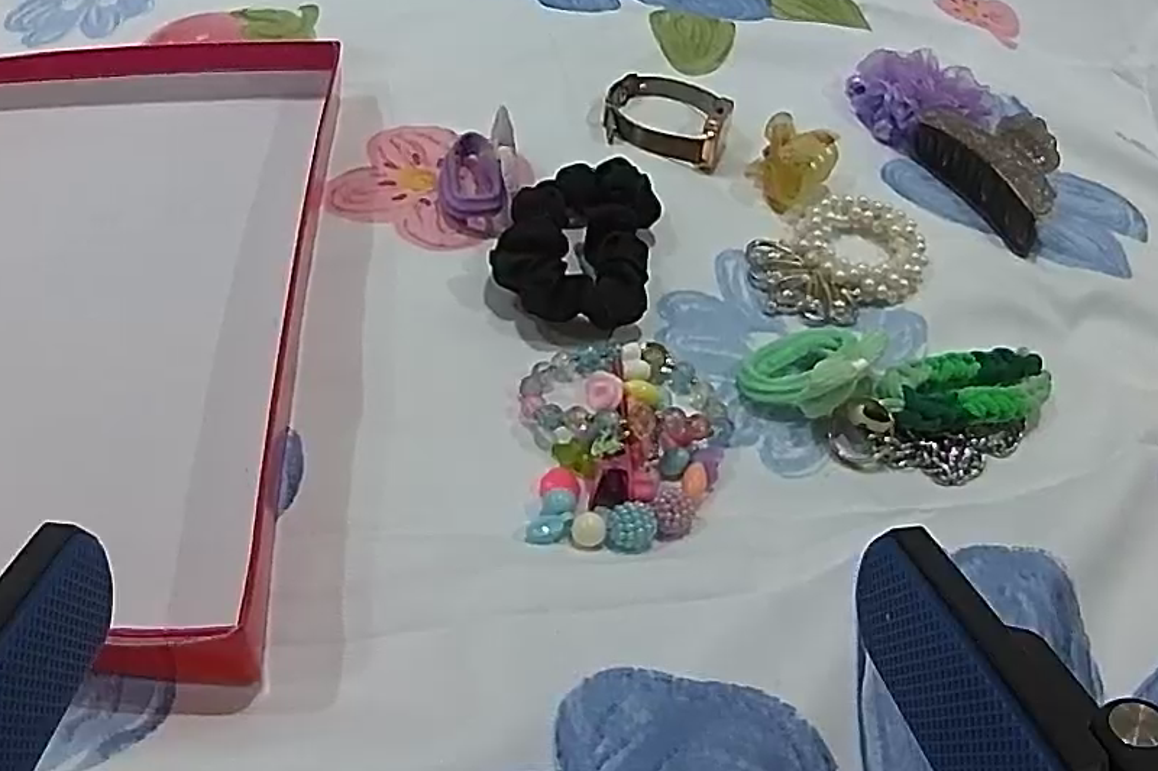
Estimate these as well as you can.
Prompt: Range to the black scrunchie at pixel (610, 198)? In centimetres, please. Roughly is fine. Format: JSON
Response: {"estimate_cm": 33}

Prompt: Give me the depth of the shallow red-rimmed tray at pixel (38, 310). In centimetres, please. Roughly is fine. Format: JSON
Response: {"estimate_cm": 29}

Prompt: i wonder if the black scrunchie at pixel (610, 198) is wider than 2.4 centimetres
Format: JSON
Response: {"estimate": true}

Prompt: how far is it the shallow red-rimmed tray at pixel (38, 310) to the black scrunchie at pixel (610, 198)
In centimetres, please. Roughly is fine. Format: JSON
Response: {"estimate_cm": 22}

